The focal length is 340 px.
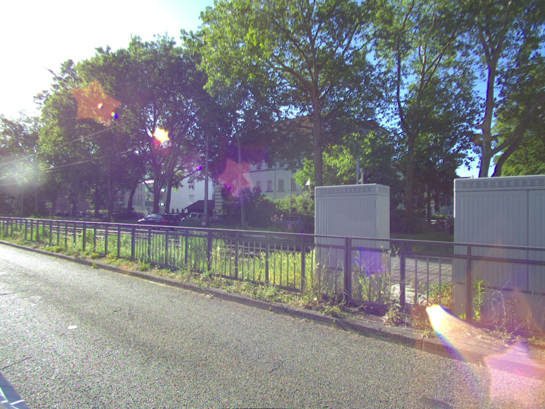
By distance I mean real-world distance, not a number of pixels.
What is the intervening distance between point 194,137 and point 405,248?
134 feet

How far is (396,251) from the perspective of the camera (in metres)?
4.20

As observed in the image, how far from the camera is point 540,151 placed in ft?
113

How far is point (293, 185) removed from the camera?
50088mm

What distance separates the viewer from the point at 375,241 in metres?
4.73

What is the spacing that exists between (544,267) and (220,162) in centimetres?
3450

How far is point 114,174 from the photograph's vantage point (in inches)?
1772

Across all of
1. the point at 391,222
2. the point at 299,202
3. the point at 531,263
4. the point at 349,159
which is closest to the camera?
the point at 531,263

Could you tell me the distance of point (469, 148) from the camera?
862 inches

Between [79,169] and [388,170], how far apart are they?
150 feet

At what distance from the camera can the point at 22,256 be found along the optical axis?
10297 mm

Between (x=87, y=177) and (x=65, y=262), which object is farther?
(x=87, y=177)

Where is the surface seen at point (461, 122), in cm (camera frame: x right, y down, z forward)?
(1259, -533, 2316)

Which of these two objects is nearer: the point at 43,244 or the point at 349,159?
the point at 43,244

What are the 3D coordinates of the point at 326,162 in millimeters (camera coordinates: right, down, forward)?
(7021, -5275, 44241)

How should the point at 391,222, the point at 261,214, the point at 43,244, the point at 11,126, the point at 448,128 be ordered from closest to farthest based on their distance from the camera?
1. the point at 391,222
2. the point at 43,244
3. the point at 448,128
4. the point at 261,214
5. the point at 11,126

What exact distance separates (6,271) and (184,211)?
66022mm

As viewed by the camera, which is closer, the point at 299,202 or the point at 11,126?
the point at 299,202

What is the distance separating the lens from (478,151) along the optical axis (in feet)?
72.7

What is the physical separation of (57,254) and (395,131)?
25.1 m

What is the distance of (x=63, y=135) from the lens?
1260 inches

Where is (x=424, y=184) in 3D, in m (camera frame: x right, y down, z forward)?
(18.82, -2.39, 42.74)

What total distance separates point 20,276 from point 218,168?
2978cm
